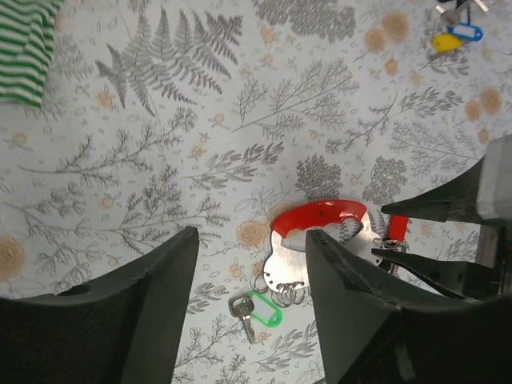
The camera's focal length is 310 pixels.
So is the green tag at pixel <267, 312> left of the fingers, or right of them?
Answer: Should be right.
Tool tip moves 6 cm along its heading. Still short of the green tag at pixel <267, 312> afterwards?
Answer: No.
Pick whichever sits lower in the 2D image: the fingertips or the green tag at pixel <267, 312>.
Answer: In the 2D image, the green tag at pixel <267, 312> appears lower than the fingertips.
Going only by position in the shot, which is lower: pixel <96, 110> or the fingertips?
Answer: In the shot, the fingertips appear lower than pixel <96, 110>.
